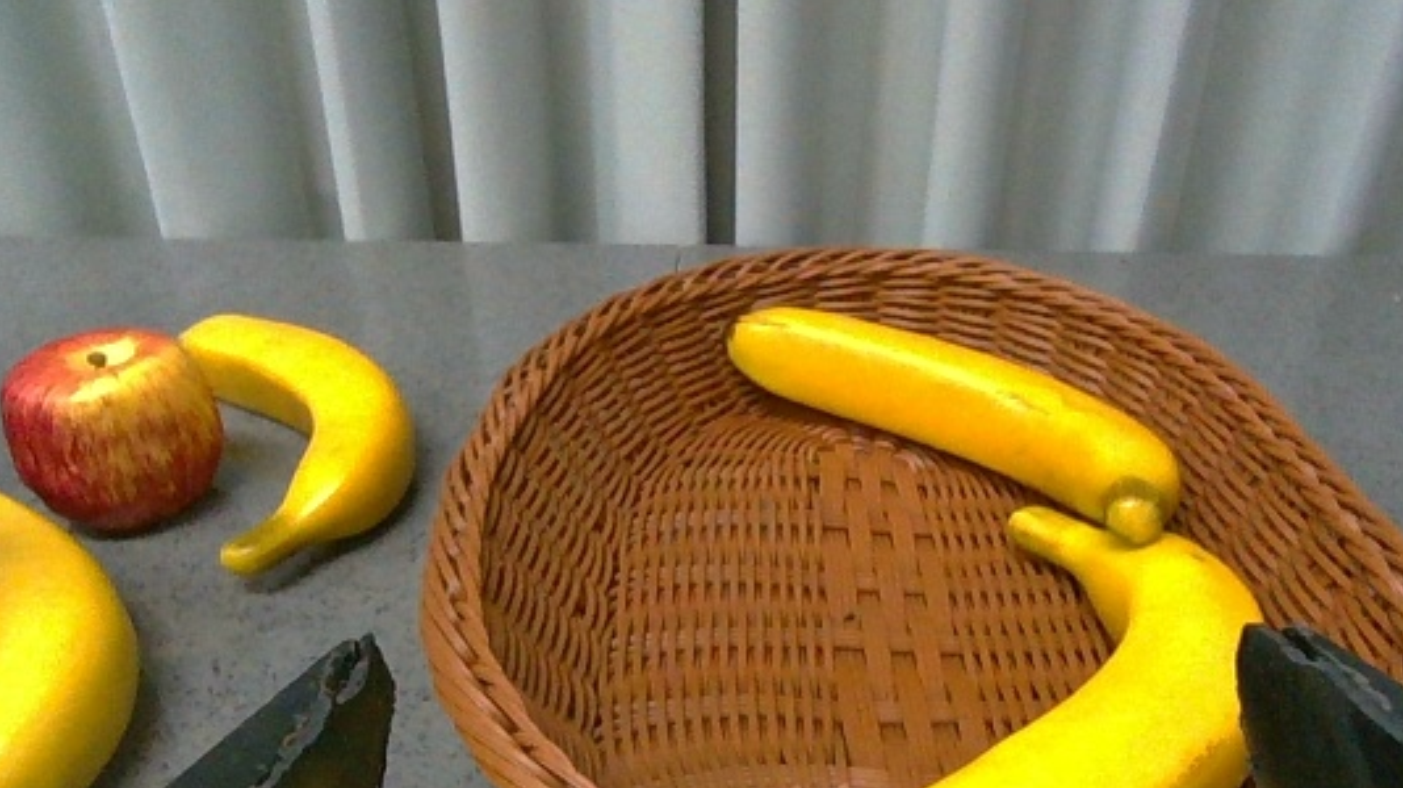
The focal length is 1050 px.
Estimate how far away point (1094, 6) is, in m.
0.602
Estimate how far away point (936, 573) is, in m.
0.343
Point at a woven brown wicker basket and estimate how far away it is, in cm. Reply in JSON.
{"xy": [729, 615], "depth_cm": 32.5}
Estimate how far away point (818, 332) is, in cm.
40.4
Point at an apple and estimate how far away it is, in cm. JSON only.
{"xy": [109, 411], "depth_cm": 36.0}
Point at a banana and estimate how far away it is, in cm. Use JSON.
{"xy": [32, 726], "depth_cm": 26.1}
